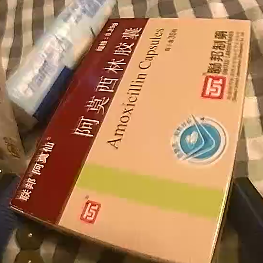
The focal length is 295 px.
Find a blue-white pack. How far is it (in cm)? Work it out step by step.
Position in the image: (56, 60)
Endpoints: (41, 36), (77, 62)
Size in the image = √((77 - 41)² + (62 - 36)²) = 44 px
Real size ≈ 1.9 cm
Distance from the camera = focal length · real size / size in the image = 295 · 1.9 / 44 = 12.7 cm
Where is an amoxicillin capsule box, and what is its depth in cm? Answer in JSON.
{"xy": [151, 140], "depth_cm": 9.5}
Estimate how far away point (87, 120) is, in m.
0.108
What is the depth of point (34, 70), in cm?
11.2
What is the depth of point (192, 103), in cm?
10.0
